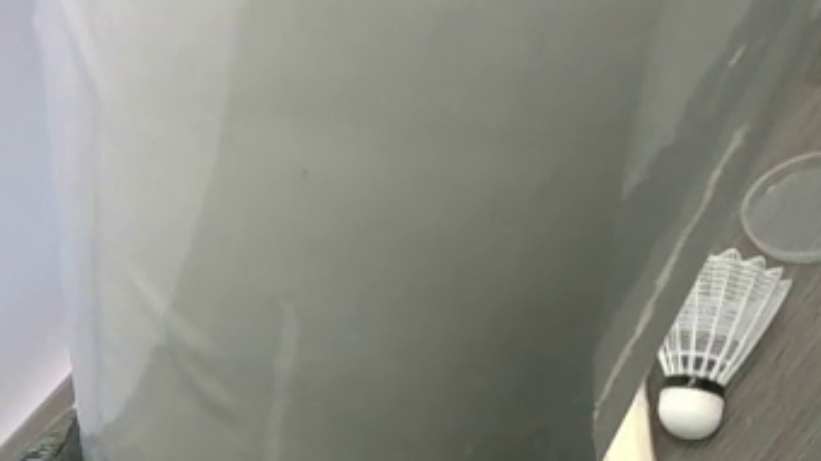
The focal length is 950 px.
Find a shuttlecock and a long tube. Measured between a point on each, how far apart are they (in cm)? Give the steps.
Shuttlecock: at (735, 298), depth ≈ 39.9 cm
Long tube: at (431, 27), depth ≈ 5.7 cm
Gap in the image plane ≈ 16.4 cm
Depth gap = 39.9 - 5.7 = 34.2 cm
Straight-line distance = √(gap in the image plane² + depth gap²) = √(16.4² + 34.2²) = 37.9 cm
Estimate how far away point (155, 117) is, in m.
0.07
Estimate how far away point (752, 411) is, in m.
0.41
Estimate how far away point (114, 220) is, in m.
0.07
